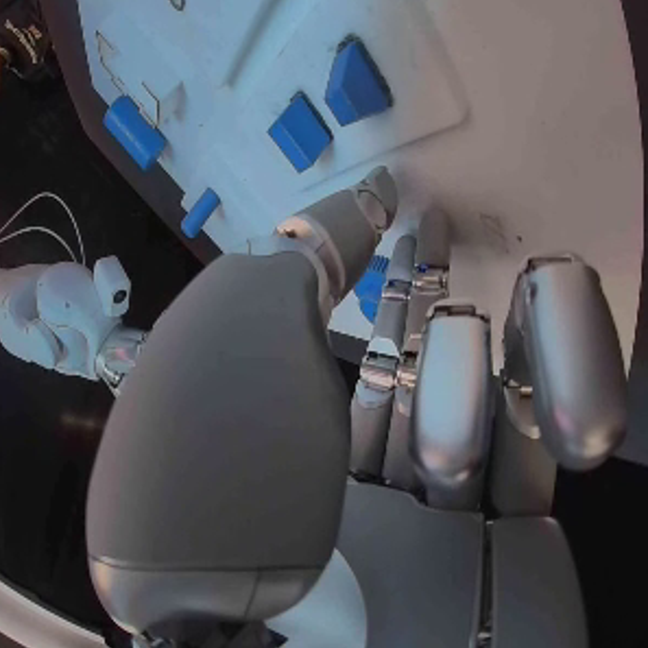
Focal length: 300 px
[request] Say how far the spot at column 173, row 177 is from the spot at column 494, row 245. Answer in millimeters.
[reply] About 344 millimetres, straight-line.
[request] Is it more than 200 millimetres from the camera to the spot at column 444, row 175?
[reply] No
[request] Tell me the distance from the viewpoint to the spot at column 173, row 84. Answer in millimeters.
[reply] I'd estimate 158 millimetres.
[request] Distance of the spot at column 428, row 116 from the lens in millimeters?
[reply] Depth: 90 millimetres.
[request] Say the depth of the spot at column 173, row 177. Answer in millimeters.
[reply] Its depth is about 315 millimetres.
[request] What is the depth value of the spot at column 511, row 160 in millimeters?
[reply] Around 87 millimetres.
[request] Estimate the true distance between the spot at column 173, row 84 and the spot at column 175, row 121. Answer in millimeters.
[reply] approx 56 millimetres
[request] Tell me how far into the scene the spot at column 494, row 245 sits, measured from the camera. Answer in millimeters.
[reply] Looks like 122 millimetres.
